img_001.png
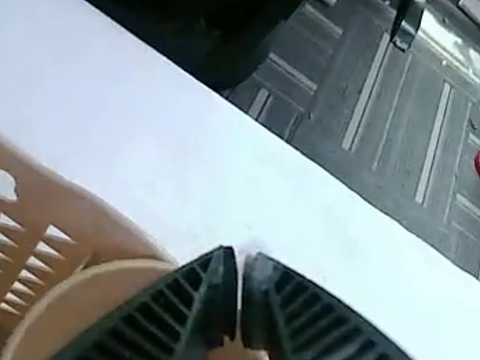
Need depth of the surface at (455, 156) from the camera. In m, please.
about 1.76 m
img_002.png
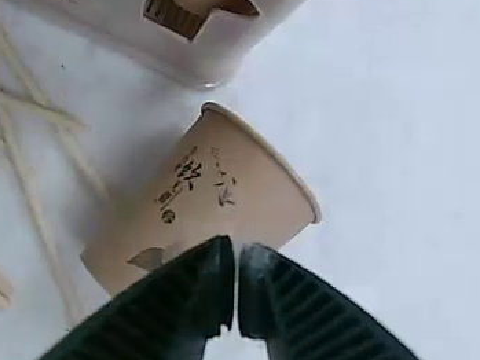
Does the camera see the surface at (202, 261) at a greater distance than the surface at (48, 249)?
nope
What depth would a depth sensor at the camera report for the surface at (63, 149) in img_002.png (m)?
about 0.30 m
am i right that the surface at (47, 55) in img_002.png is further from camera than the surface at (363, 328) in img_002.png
yep
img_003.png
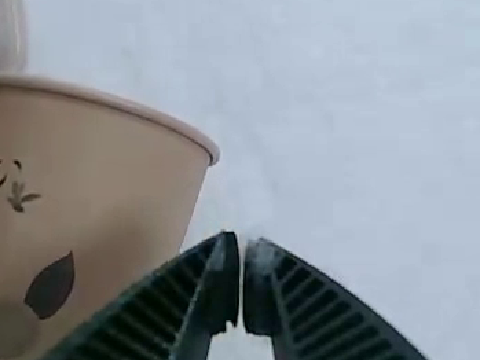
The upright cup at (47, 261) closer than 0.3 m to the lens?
yep
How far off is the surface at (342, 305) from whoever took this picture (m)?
about 0.11 m
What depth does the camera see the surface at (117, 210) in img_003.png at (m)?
about 0.15 m
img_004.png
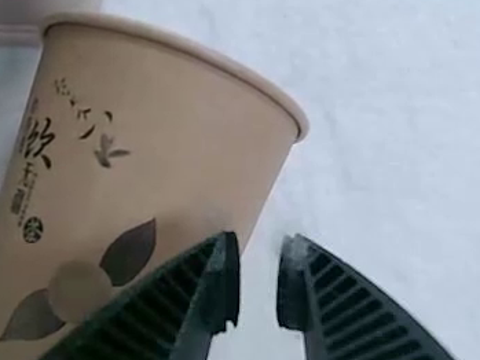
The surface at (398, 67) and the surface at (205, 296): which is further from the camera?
the surface at (398, 67)
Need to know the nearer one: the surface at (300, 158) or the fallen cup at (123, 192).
the fallen cup at (123, 192)
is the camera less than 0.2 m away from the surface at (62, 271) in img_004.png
yep
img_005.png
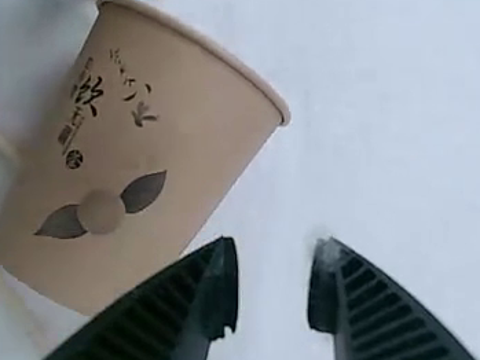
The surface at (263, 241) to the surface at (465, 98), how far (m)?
about 0.11 m
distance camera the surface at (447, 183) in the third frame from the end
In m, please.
about 0.22 m
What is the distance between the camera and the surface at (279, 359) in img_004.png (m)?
about 0.19 m
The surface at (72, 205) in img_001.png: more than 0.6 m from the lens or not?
nope
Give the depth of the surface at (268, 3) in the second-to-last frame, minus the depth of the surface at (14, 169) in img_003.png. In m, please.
0.06 m
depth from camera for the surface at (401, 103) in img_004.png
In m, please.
about 0.21 m
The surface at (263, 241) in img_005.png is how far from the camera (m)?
about 0.25 m
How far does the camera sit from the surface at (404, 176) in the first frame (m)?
about 1.63 m
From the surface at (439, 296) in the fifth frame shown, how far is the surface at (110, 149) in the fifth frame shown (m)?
about 0.16 m
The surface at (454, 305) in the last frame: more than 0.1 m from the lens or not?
yep
